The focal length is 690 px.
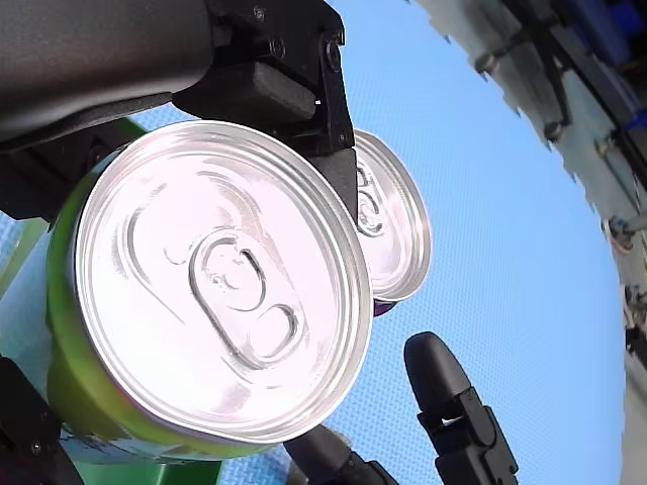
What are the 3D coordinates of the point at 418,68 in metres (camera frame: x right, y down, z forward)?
(0.119, -0.174, 0.538)

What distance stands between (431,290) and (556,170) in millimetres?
322

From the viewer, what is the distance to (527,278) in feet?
1.789

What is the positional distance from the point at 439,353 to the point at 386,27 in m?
0.402

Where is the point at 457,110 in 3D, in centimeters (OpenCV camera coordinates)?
(15.7, -14.3, 55.6)

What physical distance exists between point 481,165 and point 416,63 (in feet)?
0.339

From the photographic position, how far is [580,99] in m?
2.319

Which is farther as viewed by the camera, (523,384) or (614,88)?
(614,88)

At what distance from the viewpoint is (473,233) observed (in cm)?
50.8

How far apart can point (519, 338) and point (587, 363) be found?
138 mm

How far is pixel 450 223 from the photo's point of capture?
1.609 ft

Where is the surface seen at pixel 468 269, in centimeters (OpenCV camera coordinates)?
(14.2, -0.5, 48.7)

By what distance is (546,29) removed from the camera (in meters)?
1.870

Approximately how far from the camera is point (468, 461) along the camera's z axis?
0.186 m

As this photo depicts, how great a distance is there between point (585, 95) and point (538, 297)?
2.239 m

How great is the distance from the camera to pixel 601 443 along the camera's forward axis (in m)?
0.565

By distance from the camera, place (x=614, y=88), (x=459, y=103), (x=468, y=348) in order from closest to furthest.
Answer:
(x=468, y=348) → (x=459, y=103) → (x=614, y=88)

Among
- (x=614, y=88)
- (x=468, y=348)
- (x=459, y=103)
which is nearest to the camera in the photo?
(x=468, y=348)

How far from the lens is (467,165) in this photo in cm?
53.7

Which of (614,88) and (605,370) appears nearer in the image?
(605,370)

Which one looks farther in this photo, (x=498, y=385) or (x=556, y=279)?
(x=556, y=279)

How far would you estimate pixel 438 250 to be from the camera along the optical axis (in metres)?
0.469

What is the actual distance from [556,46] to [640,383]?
1218 millimetres
